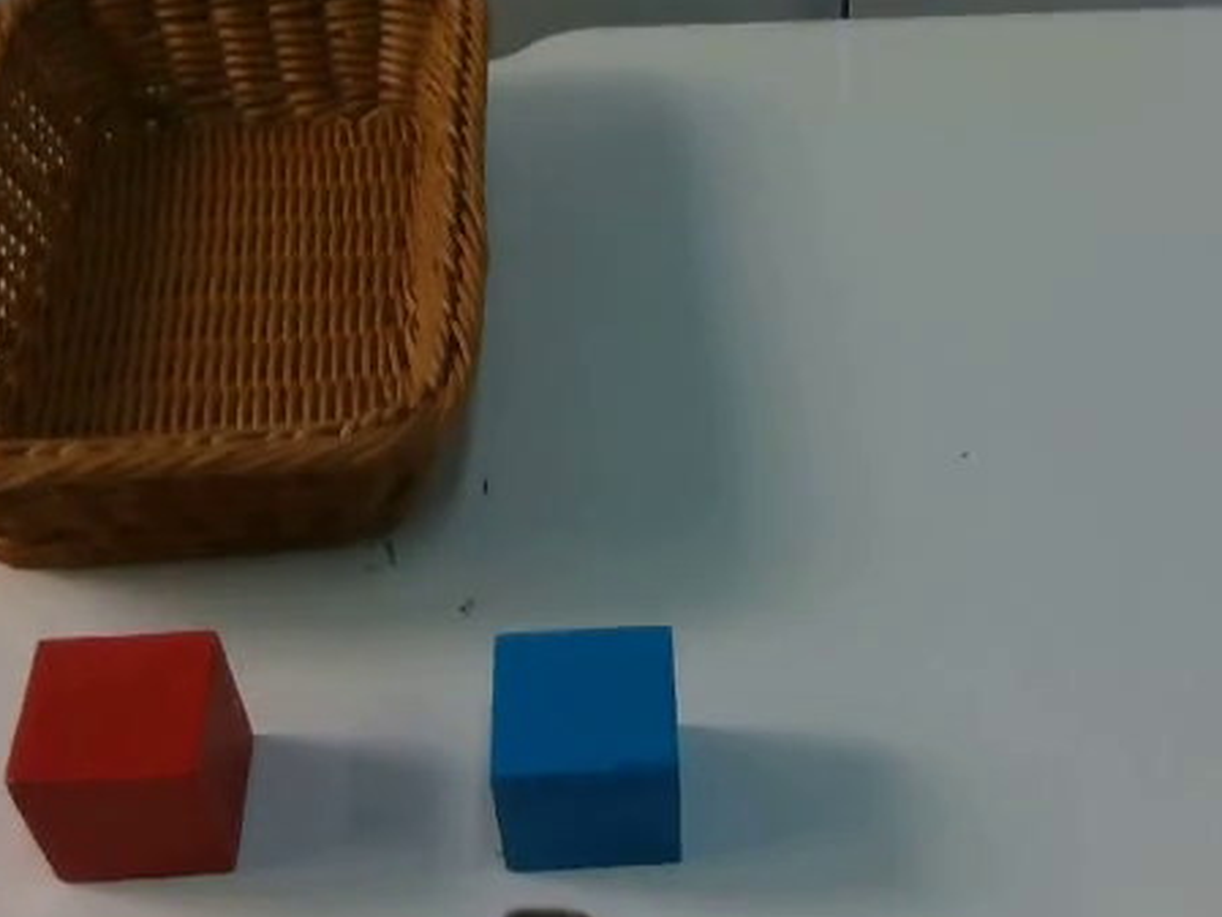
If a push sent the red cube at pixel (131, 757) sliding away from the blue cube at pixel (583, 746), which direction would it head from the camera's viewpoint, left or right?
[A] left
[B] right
A

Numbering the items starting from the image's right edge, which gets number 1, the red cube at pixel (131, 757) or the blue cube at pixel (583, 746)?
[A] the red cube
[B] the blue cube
B

